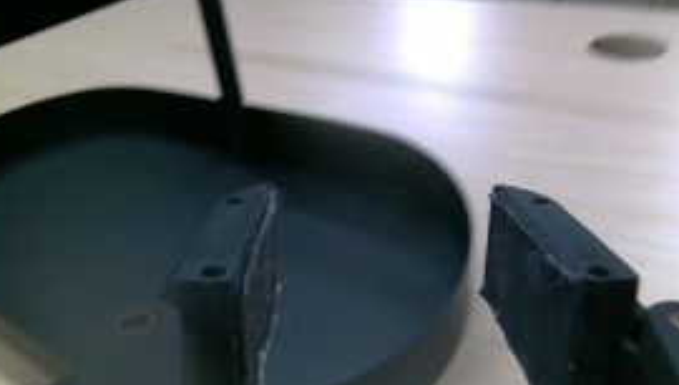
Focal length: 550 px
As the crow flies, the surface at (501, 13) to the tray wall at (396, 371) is 15 in.
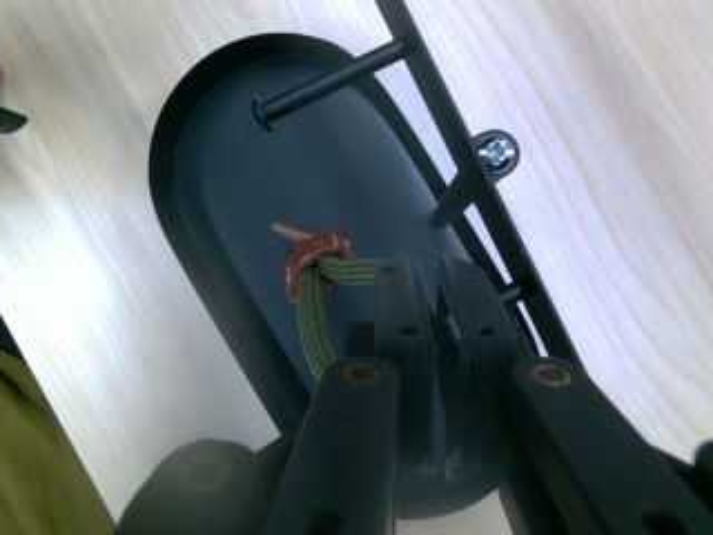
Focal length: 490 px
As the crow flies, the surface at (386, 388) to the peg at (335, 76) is 3 in.
